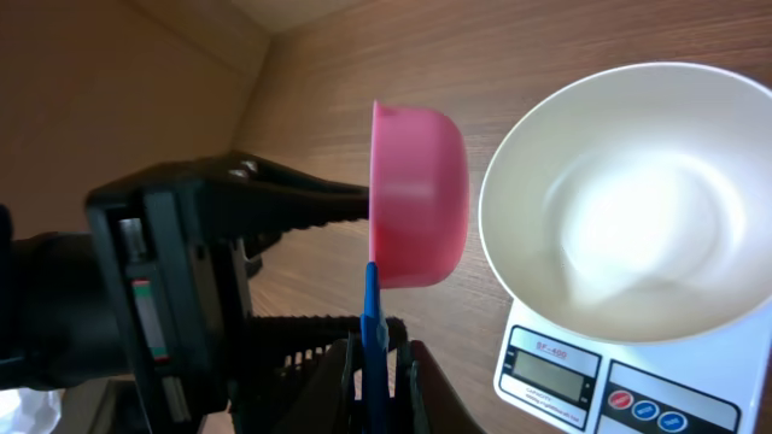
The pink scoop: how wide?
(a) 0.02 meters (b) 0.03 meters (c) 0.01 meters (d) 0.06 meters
b
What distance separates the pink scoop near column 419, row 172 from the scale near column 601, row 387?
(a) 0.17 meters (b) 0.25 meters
b
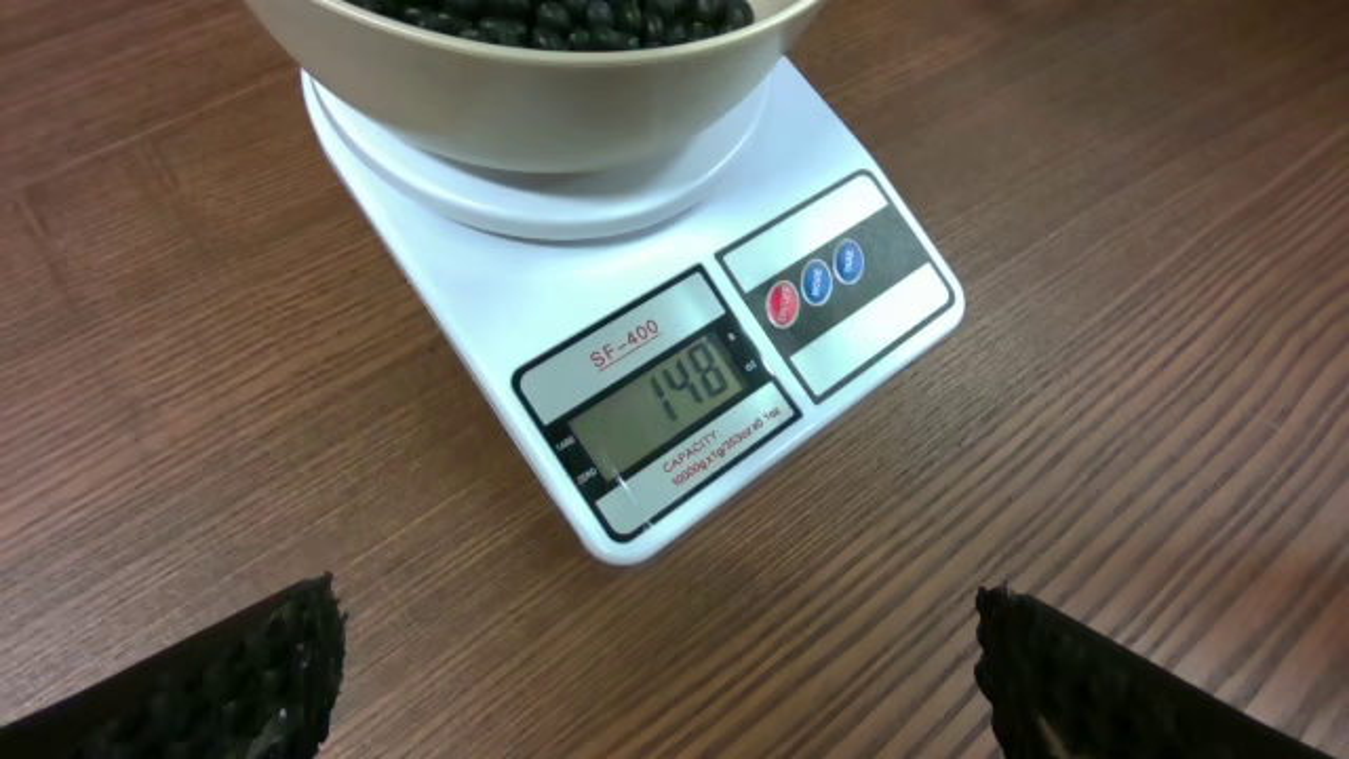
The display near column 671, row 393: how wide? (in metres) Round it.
0.02 meters
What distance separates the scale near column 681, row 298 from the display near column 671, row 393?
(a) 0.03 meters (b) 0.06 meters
a
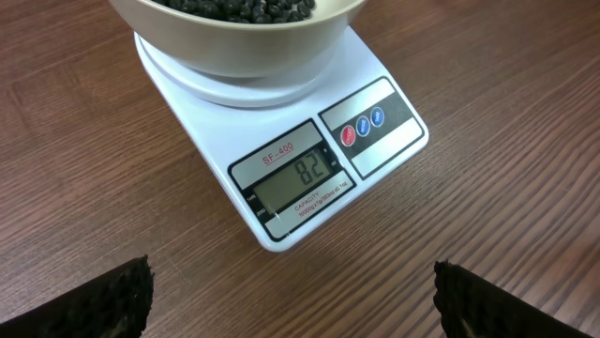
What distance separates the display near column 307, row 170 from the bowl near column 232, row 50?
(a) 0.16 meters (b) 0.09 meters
b
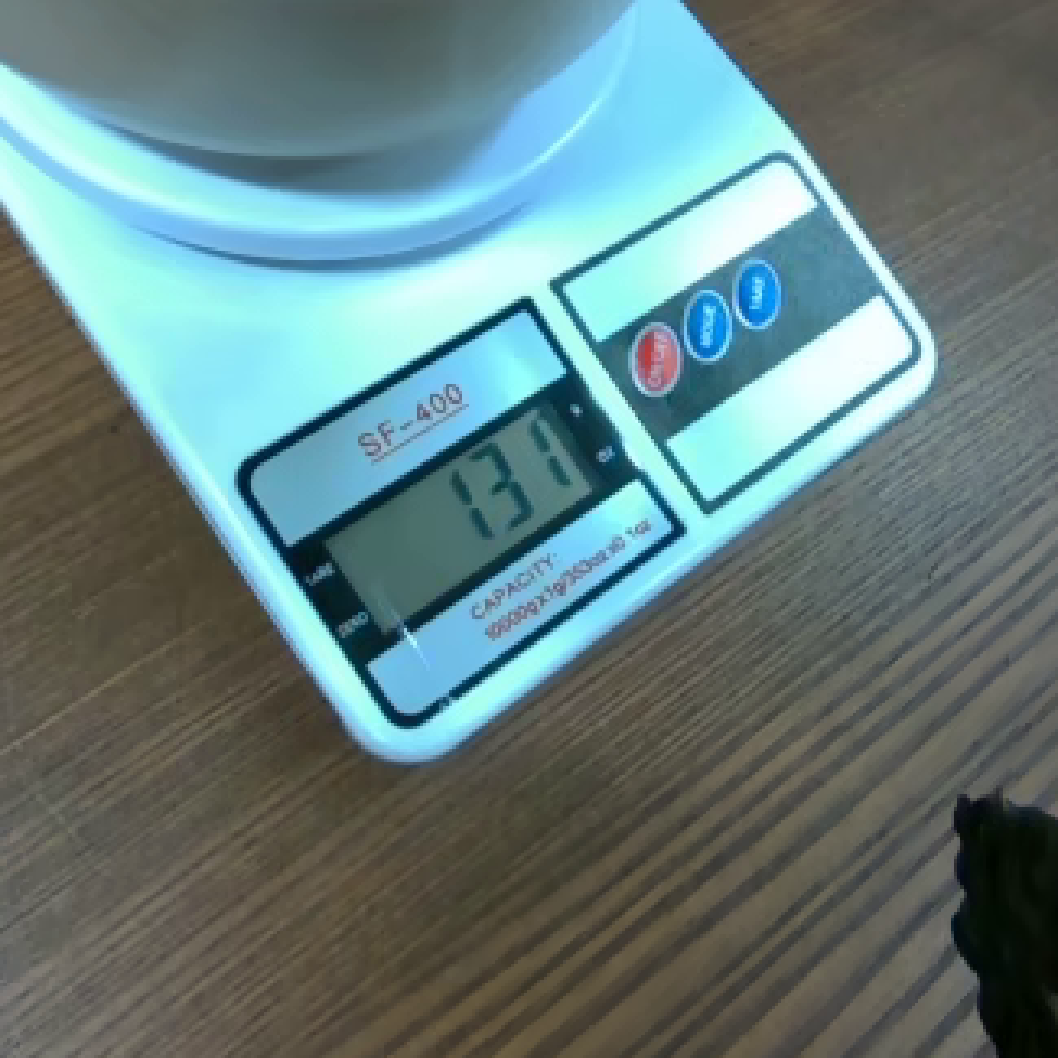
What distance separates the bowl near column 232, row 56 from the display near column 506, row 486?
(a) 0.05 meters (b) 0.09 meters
b
